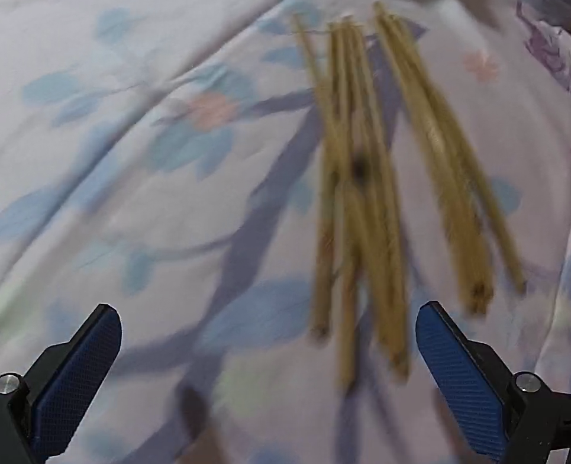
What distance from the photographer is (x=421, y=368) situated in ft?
0.496

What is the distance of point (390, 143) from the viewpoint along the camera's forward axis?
0.622 ft

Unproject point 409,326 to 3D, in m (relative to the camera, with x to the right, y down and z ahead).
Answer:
(0.057, 0.044, 0.157)

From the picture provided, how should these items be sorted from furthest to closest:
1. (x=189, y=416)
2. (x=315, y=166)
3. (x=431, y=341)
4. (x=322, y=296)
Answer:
1. (x=315, y=166)
2. (x=322, y=296)
3. (x=189, y=416)
4. (x=431, y=341)

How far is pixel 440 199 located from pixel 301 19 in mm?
150

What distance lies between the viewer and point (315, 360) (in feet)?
0.486

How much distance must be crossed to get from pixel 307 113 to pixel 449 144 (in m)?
0.085

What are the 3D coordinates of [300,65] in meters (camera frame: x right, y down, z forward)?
(0.010, -0.098, 0.201)

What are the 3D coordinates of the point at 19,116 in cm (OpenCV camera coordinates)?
(-15.9, -6.6, 16.7)

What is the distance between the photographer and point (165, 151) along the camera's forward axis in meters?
0.172

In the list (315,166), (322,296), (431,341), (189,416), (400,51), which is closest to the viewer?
(431,341)

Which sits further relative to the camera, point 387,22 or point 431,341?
point 387,22

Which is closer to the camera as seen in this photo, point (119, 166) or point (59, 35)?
point (119, 166)

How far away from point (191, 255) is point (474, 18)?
30.3 cm

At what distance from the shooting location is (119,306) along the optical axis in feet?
0.475

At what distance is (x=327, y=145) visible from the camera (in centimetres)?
18.3

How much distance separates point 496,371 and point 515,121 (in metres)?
0.207

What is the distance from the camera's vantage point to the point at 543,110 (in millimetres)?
221

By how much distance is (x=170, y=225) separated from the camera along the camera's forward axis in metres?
0.160

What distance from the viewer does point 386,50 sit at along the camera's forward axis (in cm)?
21.4

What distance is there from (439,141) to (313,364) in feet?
0.456

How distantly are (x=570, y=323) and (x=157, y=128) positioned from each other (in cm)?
26.4
